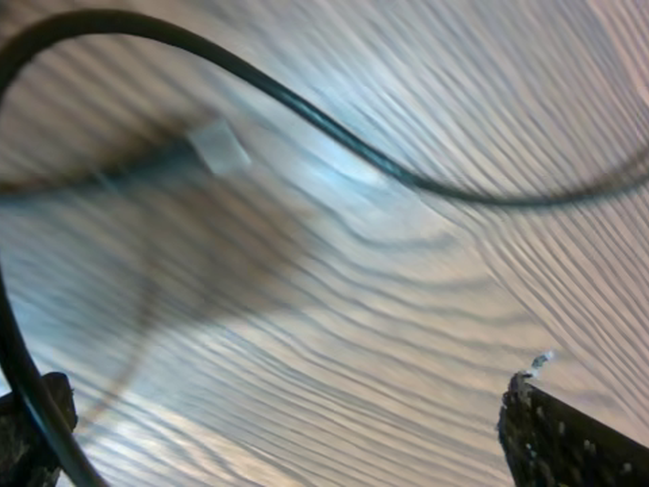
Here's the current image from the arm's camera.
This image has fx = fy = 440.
> Quick one: depth of the spot at 235,265 in centimeters? Tell me briefly.
From the viewpoint of this photo, the spot at 235,265 is 15.4cm away.
> what depth is the spot at 358,306 at
[centimeters] Tell me briefly.
The spot at 358,306 is at a depth of 17.5cm.
> please estimate depth for the spot at 295,309
[centimeters] Tell me briefly.
The spot at 295,309 sits 16.7cm from the camera.
> Distance of the spot at 450,60 from the lens in centimeters? Tell me briefly.
The distance from the camera to the spot at 450,60 is 15.2cm.
> What's the range from the camera to the spot at 322,172 in centimeters? Tell me briefly.
From the viewpoint of this photo, the spot at 322,172 is 15.2cm away.
> Less than 4cm from the camera: is that where the spot at 540,447 is? Return a boolean.
False
